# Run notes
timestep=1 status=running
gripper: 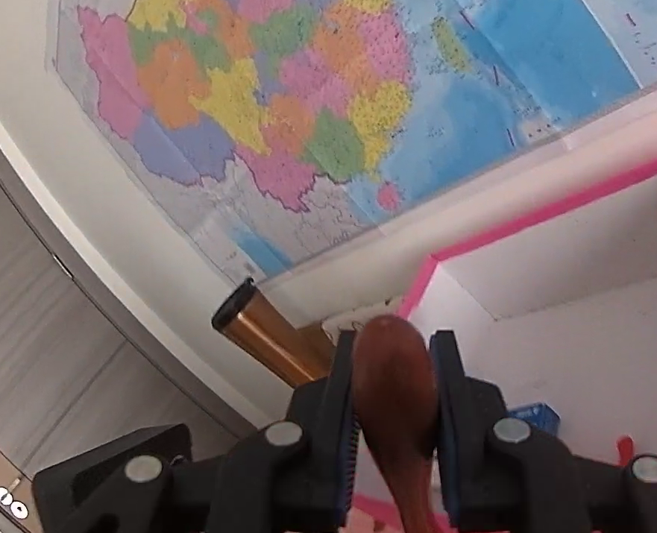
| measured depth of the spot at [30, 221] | 1.32 m |
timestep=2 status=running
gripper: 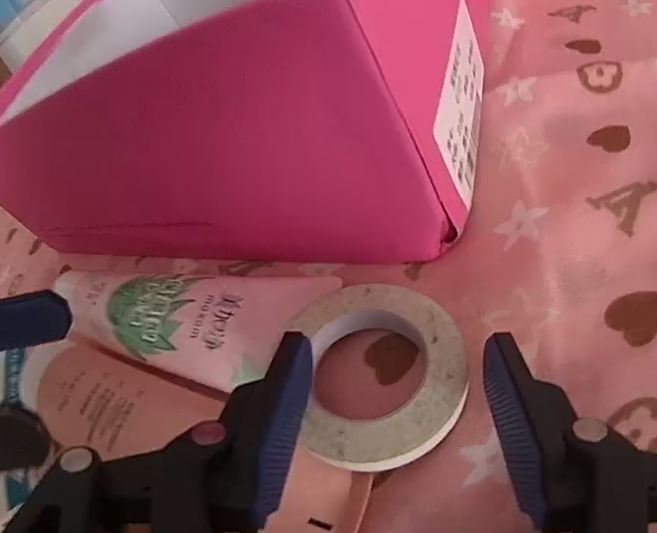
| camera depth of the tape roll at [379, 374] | 0.14 m |
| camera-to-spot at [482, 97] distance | 0.19 m |
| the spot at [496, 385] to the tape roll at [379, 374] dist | 0.05 m |
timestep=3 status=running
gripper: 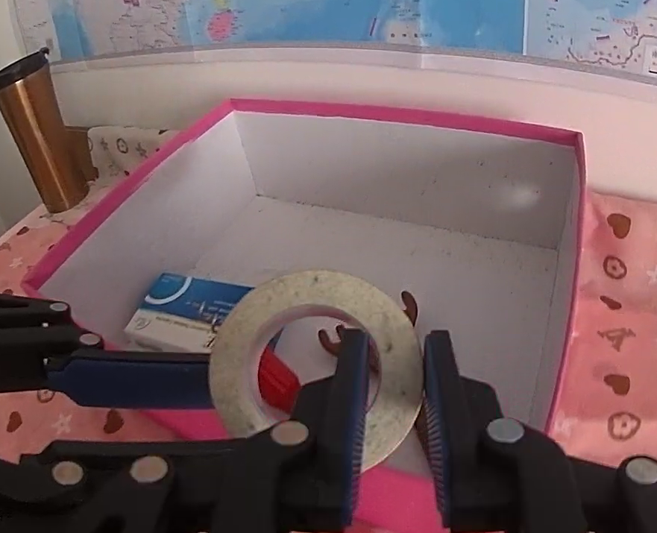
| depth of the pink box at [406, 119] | 0.31 m |
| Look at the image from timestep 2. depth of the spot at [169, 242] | 0.21 m |
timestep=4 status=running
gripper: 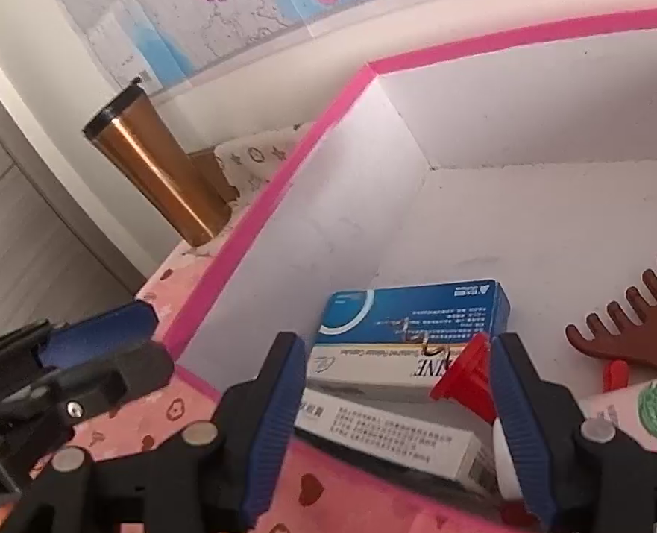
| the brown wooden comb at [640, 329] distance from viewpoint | 0.17 m |
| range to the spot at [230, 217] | 0.53 m |
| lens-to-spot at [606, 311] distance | 0.20 m |
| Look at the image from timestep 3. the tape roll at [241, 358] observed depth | 0.12 m |
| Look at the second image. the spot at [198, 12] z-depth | 0.36 m |
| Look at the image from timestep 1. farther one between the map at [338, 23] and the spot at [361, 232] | the spot at [361, 232] |
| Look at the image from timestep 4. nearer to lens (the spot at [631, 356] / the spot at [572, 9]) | the spot at [631, 356] |
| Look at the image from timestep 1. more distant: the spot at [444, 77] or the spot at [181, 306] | the spot at [181, 306] |
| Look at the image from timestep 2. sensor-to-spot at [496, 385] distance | 0.10 m |
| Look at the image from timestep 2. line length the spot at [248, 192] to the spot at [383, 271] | 0.06 m |
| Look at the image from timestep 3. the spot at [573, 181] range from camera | 0.27 m |
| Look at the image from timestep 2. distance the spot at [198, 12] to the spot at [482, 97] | 0.30 m |
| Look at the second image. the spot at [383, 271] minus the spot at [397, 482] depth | 0.04 m |
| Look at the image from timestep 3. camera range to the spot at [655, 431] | 0.21 m |
